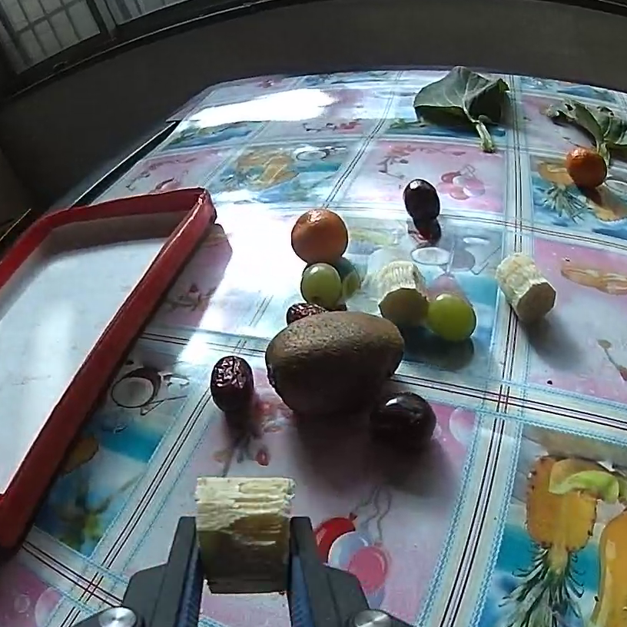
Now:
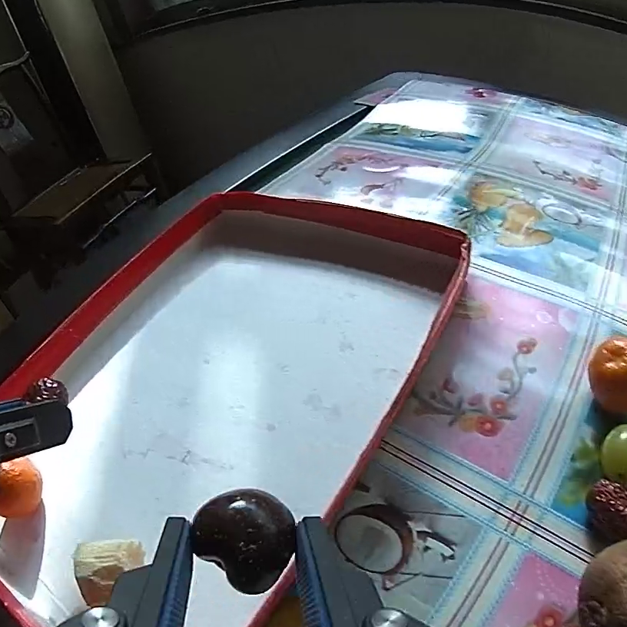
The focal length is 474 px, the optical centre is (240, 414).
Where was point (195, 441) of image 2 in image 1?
[29, 370]
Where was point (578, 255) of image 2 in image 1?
[317, 177]
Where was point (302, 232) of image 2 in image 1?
[104, 227]
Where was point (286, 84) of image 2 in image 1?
[142, 118]
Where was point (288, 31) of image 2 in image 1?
[135, 69]
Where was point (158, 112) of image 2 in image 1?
[35, 170]
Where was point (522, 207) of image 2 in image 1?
[280, 160]
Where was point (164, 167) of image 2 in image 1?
hidden
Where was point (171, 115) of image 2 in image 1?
[47, 170]
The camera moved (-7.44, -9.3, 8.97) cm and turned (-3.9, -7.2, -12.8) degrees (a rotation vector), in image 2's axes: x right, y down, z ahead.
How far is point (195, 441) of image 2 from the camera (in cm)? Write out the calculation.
In image 1: (29, 370)
Lens distortion: too large to triangulate
Estimated depth ≈ 23.2 cm
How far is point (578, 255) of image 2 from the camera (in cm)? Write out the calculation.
In image 1: (317, 177)
Lens distortion: too large to triangulate
Estimated depth ≈ 24.7 cm
